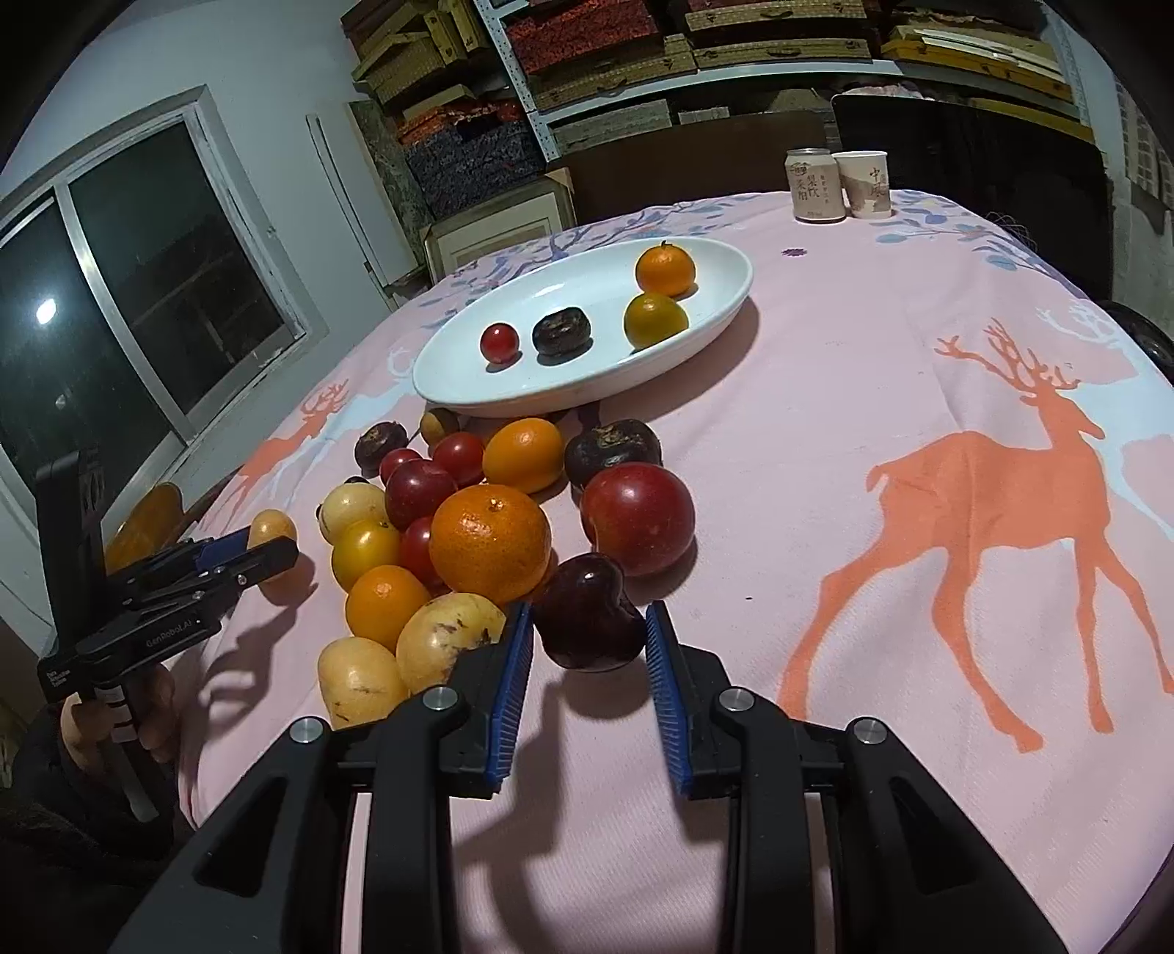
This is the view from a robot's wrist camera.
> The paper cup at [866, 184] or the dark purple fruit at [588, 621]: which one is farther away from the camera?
the paper cup
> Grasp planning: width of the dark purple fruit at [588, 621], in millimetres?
26 millimetres
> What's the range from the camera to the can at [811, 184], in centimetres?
37.3 centimetres
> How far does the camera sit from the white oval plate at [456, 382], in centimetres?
31.9 centimetres
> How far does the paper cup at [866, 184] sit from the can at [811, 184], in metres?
0.072 metres
